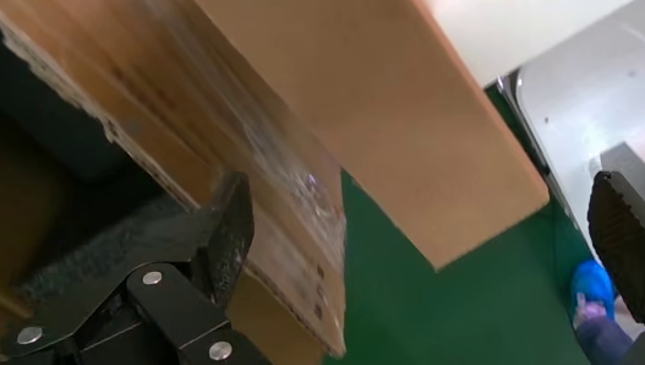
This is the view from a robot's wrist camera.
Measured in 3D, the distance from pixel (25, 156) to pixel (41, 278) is 144 mm.
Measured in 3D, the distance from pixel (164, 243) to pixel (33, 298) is 408 mm.
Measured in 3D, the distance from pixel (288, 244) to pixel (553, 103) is 671 mm.
